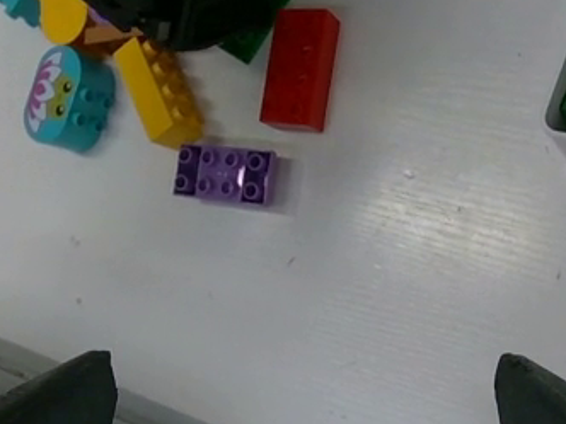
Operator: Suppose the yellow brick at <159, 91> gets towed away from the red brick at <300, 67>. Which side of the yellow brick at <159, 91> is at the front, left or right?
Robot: left
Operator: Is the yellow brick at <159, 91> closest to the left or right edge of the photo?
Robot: left
